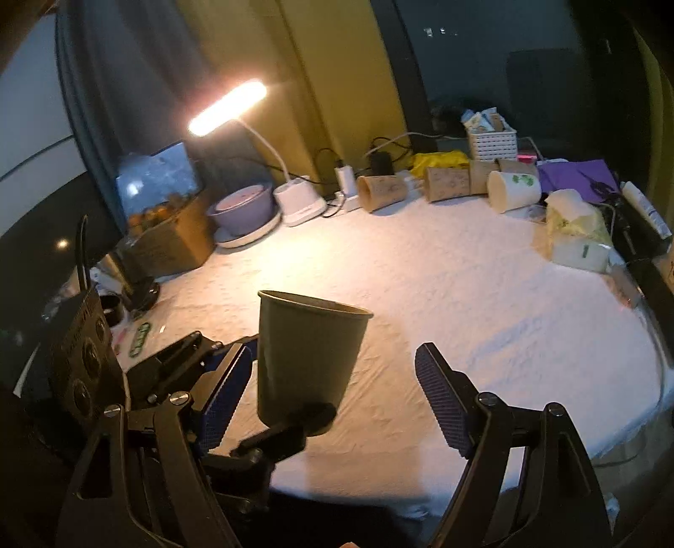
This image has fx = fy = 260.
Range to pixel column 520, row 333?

Roughly 20.5 cm

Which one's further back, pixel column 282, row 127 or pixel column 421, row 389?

Pixel column 282, row 127

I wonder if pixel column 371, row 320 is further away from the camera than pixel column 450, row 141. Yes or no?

No

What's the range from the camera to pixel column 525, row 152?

Roughly 39.7 cm

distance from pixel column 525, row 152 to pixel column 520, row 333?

Roughly 43.6 cm

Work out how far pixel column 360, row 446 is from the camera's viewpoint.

Roughly 18.2 cm

